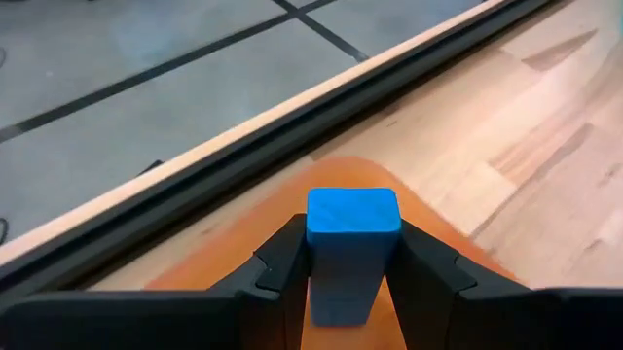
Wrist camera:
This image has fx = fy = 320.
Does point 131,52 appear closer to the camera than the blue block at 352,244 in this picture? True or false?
False
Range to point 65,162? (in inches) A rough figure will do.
~49 inches
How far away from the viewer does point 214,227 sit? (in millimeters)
~164 millimeters
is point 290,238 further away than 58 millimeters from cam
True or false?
True
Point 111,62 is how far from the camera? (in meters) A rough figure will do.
~1.61 meters
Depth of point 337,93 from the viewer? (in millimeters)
~204 millimeters
